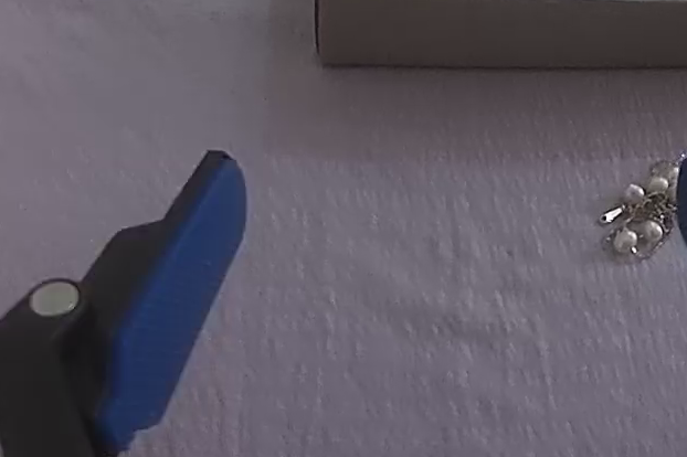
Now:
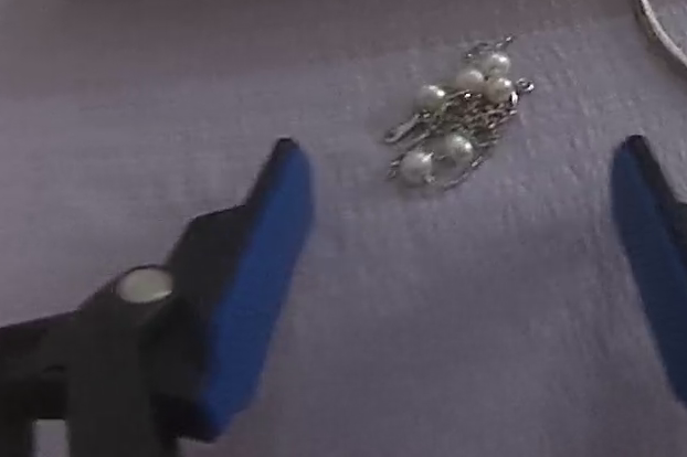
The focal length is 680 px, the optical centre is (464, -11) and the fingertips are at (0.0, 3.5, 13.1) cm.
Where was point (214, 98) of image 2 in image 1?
[469, 180]
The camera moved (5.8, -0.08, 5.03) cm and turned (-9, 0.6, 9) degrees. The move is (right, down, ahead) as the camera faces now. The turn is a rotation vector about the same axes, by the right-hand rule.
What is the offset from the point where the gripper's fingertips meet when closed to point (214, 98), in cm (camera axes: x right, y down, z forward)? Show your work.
In image 1: (469, 180)
Lens distortion: significant, but it mostly cancels in the depth
Corrected for the turn = (469, 180) rotated by (9, -0.6, -9) degrees = (483, 67)
Shift in x = 483 − 214 = 269 px
Pixels from centre = 483 − 464 = 19 px
Depth = (focal length × move right − pixels from centre × move ahead) ÷ shift = (680 × 5.8 − 19 × 5.03) ÷ 269 = (3944 − 95.57) ÷ 269 = 3848.43 ÷ 269 = 14.3 cm
Right of the camera ≈ -5.6 cm
Down from the camera ≈ 2.4 cm
Offset = (right, down, depth) − fingertips = (-5.6, 2.4, 14.3) − (0.0, 3.5, 13.1) = (-5.6, -1.1, 1.2) cm
If I closed now, would that point be between the fingertips? no
